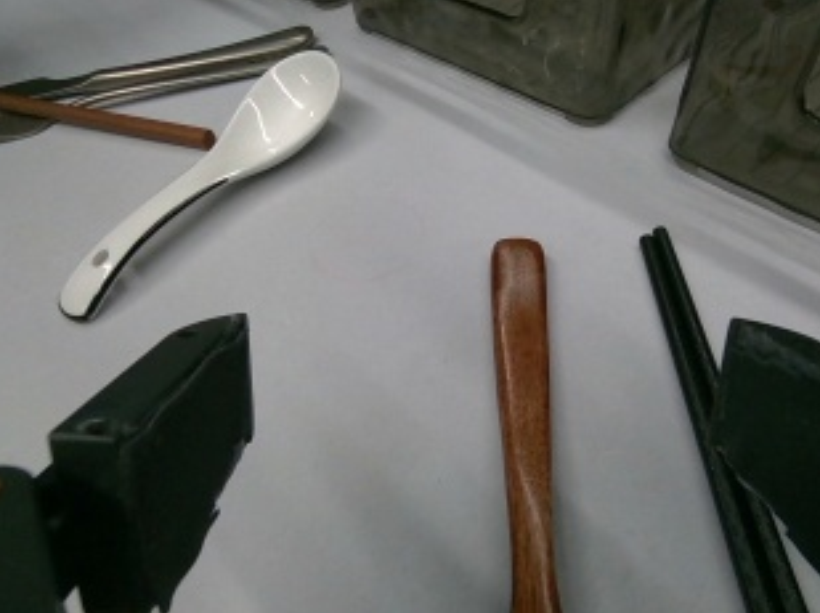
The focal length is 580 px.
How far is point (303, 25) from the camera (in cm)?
28.3
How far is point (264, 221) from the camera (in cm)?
20.2
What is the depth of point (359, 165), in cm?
21.7
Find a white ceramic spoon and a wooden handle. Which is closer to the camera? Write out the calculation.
White ceramic spoon: pixel (285, 107), depth ≈ 22.2 cm
Wooden handle: pixel (516, 256), depth ≈ 16.9 cm
Compare the depths: 16.9 < 22.2
Answer: wooden handle
